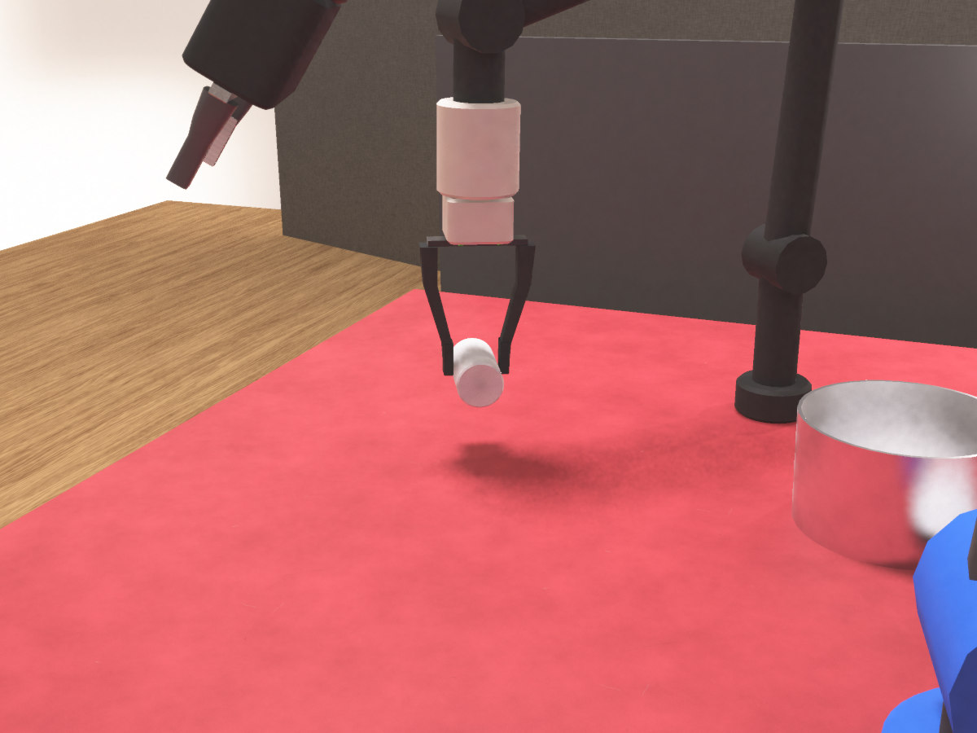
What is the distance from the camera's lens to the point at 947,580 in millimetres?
622

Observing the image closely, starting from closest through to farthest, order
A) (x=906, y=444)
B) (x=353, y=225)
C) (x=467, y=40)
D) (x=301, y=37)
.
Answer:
(x=301, y=37), (x=467, y=40), (x=906, y=444), (x=353, y=225)

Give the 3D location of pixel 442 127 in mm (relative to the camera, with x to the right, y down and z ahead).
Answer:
(-39, -203, 992)

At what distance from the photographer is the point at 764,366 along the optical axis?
3.875ft

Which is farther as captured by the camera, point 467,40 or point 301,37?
point 467,40

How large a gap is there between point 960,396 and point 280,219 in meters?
5.598

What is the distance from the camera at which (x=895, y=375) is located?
1.316 metres

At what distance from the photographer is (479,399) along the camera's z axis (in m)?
1.053

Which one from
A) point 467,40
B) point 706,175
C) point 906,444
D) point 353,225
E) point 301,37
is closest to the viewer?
point 301,37

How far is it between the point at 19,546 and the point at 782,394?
0.719 metres

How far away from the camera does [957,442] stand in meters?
1.005

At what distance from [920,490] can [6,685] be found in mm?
659

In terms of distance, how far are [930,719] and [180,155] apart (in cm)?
51.5

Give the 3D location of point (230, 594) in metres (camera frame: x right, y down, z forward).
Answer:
(-0.193, 0.171, 0.873)

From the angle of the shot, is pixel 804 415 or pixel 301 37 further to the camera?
pixel 804 415

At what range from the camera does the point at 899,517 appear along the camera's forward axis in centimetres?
88.8

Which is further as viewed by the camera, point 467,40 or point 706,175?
point 706,175

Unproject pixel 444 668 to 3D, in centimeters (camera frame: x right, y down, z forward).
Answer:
(-3.0, 20.2, 78.1)

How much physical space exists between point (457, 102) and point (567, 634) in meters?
0.454

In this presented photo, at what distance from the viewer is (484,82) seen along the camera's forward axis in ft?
3.210

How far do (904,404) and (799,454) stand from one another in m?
0.136

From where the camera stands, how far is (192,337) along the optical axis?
14.336ft

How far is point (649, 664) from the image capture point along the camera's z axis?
78.4cm
